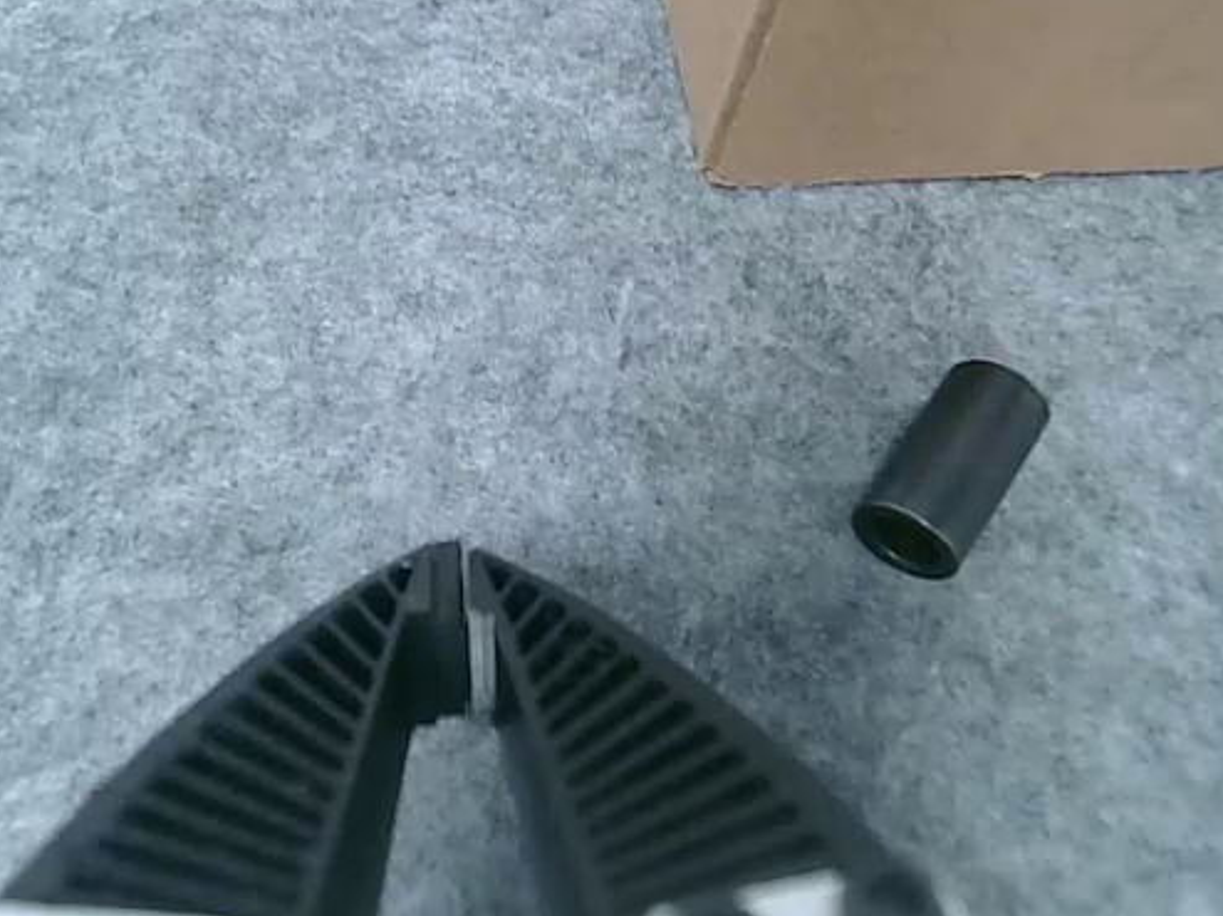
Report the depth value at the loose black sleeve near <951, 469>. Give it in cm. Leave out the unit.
17.6

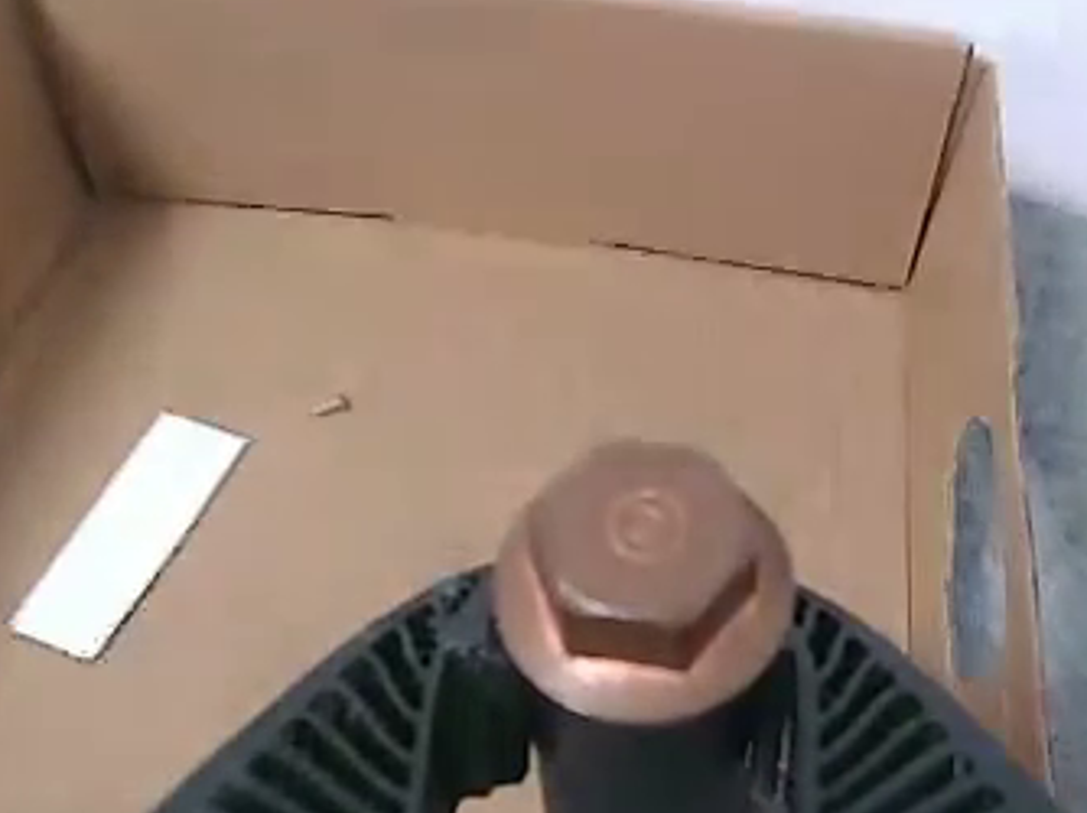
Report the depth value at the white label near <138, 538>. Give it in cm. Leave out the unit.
27.0

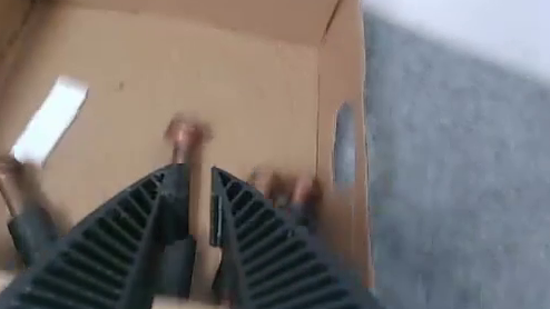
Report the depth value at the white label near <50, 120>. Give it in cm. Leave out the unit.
26.6

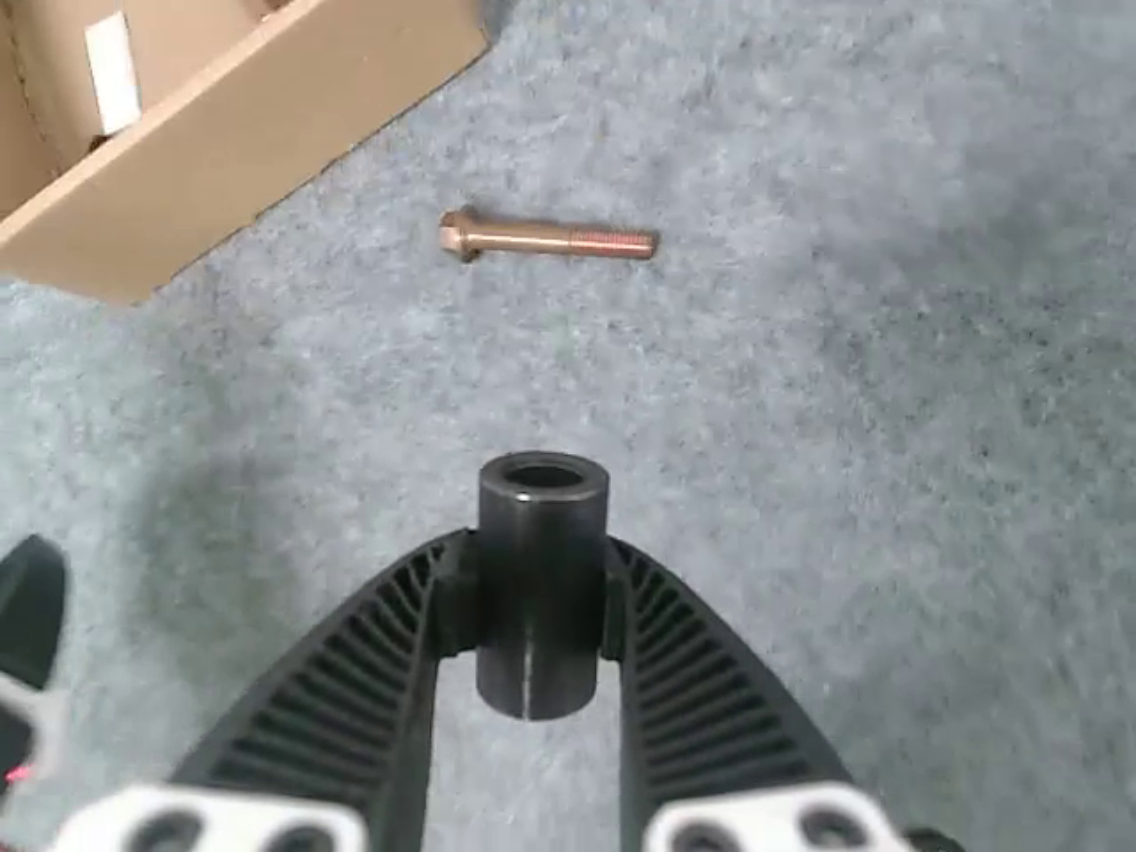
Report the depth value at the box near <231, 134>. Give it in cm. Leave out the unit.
27.4

